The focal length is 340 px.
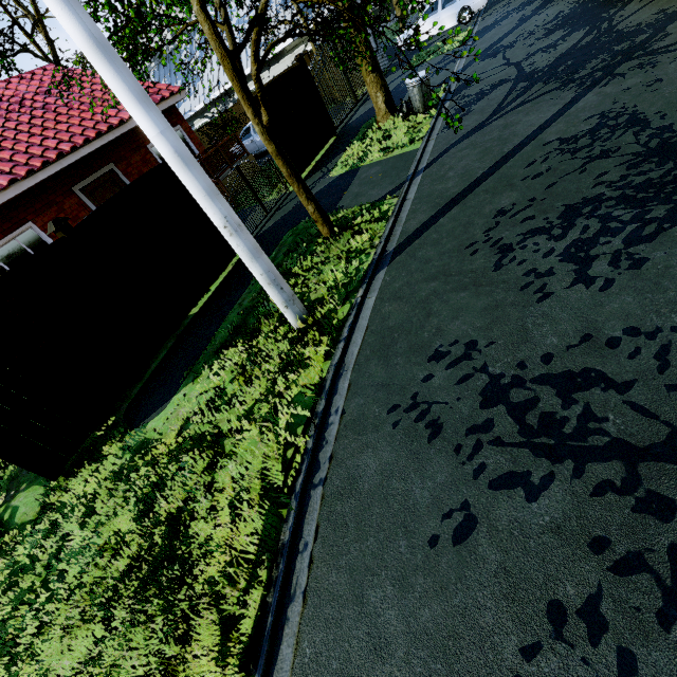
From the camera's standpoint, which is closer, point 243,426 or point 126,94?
point 126,94

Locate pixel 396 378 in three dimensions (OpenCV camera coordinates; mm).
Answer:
(621, 428, 3648)

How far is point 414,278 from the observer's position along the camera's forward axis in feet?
15.4

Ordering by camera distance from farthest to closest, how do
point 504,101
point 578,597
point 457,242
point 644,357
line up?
point 504,101 → point 457,242 → point 644,357 → point 578,597

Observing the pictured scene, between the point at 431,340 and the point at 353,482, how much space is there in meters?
1.72

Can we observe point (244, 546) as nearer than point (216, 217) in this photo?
Yes

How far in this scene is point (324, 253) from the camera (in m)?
6.46

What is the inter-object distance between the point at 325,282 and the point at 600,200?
380 cm

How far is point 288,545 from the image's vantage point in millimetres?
2908

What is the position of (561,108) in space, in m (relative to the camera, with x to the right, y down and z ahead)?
(3.99, -4.12, 6.06)

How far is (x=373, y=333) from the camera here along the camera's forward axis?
433 cm

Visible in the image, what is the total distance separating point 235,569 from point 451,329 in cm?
305

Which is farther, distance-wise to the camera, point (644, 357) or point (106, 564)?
point (106, 564)

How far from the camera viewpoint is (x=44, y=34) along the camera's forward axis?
18625 mm

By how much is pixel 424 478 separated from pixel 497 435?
0.69 m

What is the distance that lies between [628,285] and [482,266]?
1465mm

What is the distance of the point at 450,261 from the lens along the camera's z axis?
4.57 m

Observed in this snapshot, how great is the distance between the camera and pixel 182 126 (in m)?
13.6

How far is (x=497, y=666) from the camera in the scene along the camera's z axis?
1896 millimetres

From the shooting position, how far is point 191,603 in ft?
9.62

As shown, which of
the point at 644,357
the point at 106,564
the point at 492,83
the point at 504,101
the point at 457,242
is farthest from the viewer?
the point at 492,83

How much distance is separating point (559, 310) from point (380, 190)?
517cm

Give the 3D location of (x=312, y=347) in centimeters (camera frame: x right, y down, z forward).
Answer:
(-35, 12, 458)
